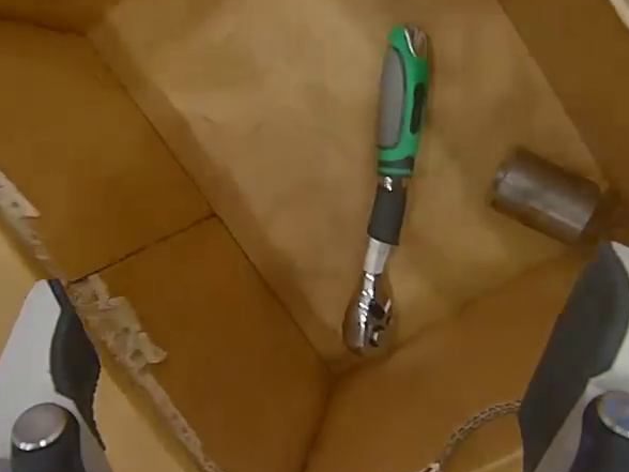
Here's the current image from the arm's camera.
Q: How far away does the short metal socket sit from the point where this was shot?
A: 0.281 meters
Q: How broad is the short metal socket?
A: 0.037 meters
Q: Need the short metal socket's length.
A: 0.056 meters
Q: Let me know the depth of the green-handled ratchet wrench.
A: 0.307 meters
